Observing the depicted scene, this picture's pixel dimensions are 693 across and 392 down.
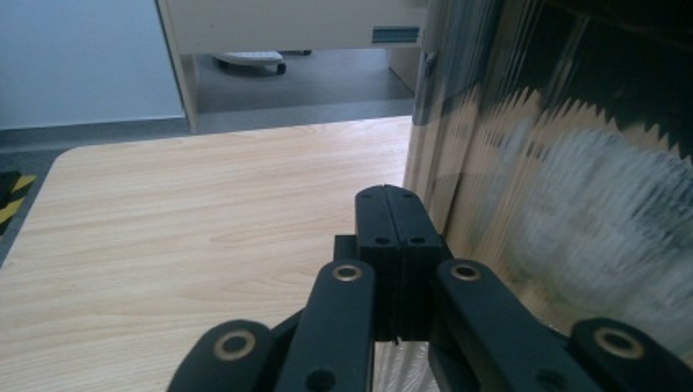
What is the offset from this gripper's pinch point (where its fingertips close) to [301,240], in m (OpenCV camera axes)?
(-0.052, 0.034, 0.218)

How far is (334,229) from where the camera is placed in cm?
34.6

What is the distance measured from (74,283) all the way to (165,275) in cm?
6.7

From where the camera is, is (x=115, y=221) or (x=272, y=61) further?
(x=272, y=61)

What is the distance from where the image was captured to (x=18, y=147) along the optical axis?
1344 mm

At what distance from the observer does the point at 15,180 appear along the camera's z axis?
3.975 ft

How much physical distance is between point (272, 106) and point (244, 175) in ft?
4.60

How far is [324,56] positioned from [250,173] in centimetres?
201.4

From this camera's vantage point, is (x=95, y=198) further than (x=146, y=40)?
No

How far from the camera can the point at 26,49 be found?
1.16 metres

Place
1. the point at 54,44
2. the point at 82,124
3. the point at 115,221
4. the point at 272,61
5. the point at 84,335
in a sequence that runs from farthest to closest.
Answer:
the point at 272,61
the point at 82,124
the point at 54,44
the point at 115,221
the point at 84,335

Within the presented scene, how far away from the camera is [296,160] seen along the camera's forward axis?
0.42 metres

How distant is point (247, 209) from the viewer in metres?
0.35

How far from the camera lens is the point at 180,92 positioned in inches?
55.19

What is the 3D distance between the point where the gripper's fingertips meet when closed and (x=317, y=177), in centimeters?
29.6

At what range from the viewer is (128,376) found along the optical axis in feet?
0.75

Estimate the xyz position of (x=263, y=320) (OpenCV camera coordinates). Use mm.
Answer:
(-63, 94, 268)

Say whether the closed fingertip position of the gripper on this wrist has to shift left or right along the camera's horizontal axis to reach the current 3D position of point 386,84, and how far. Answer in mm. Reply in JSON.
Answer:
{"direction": "right", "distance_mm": 214}

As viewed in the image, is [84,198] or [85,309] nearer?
[85,309]

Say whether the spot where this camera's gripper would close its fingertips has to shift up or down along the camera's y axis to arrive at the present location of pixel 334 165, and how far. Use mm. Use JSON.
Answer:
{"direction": "up", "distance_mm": 44}

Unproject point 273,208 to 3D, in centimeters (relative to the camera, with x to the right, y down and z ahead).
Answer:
(-7.4, 1.2, 36.0)

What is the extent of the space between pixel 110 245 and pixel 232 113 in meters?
1.44

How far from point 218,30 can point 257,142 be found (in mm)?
1094

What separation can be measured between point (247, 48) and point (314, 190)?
1.21 m

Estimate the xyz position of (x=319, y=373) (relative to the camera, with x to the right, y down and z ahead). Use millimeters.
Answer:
(-4, 25, 50)

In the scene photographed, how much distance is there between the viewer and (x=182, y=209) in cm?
34.7

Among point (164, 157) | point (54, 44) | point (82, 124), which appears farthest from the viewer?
point (82, 124)
